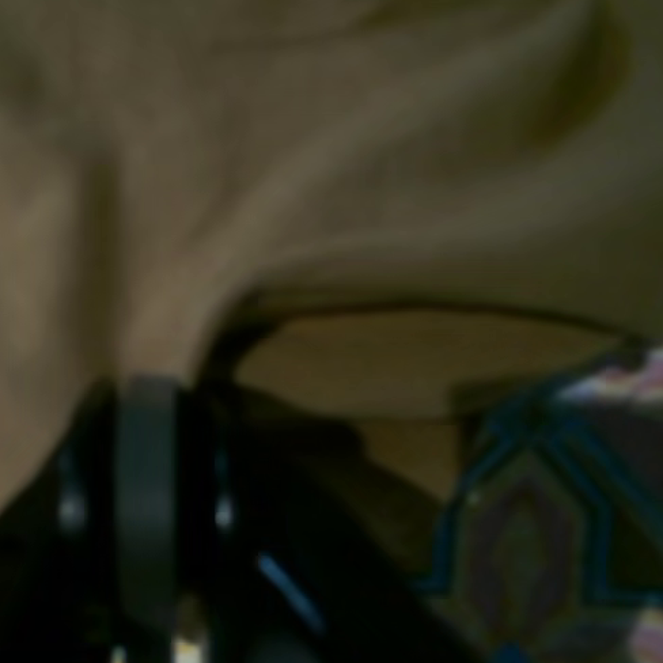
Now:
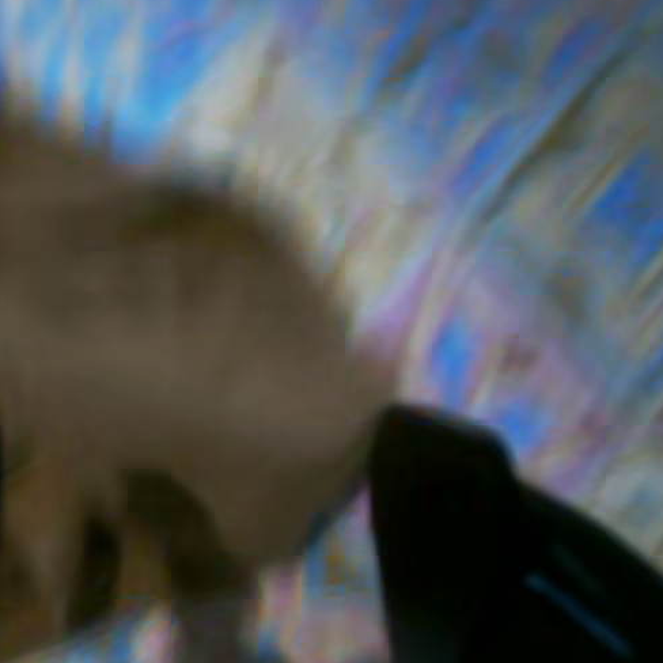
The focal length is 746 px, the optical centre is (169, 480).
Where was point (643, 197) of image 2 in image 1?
out of view
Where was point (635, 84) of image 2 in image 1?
out of view
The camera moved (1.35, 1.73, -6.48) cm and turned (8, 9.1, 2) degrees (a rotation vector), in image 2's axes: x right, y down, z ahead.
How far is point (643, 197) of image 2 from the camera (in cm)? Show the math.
Match in image 1: out of view, so can't triangulate
Depth ≈ 24.2 cm
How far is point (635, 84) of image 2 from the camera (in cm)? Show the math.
Match in image 1: out of view, so can't triangulate
Depth ≈ 24.2 cm
